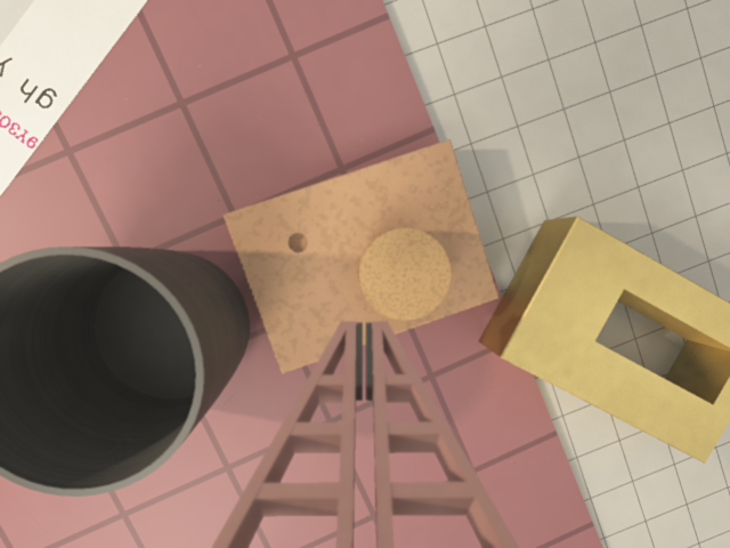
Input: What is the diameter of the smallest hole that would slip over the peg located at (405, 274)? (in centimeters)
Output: 3.3
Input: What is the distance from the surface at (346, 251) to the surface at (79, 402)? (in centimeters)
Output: 11.1
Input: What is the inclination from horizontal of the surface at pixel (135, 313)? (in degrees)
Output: 0
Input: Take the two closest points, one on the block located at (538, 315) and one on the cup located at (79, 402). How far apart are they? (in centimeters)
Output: 9.9
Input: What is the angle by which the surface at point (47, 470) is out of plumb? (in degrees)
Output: 0
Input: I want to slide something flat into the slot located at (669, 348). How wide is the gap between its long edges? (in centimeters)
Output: 2.3
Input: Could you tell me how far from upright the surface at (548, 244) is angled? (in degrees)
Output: 0
